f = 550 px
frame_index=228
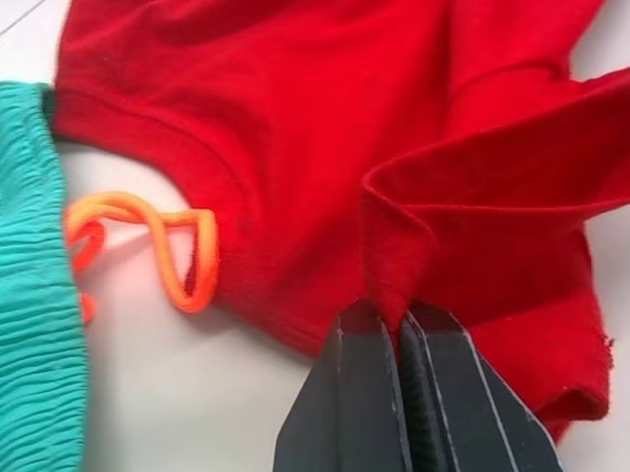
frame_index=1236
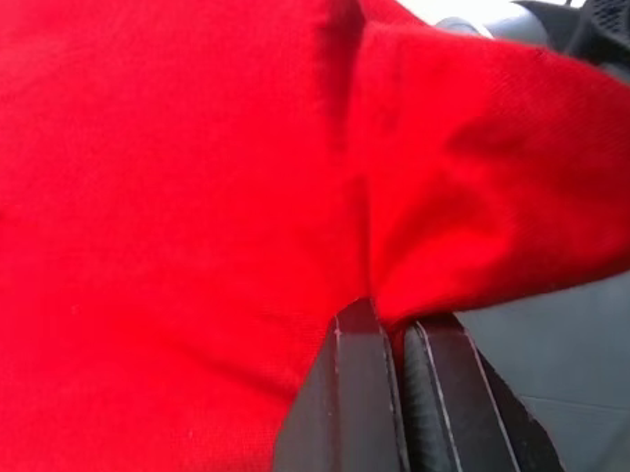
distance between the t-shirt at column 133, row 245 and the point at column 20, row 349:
3 centimeters
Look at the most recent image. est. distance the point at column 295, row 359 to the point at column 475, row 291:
4 centimeters
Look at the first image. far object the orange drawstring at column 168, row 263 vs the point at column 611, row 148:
the orange drawstring at column 168, row 263
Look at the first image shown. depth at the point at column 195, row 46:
18 centimeters
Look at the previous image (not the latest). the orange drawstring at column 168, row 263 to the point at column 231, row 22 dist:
9 centimeters
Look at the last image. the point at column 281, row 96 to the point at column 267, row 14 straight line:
2 centimeters
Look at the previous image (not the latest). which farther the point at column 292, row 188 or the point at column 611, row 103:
the point at column 292, row 188
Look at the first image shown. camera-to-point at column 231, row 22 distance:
19 centimeters
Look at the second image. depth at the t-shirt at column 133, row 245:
12 centimeters
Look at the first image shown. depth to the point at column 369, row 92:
16 centimeters
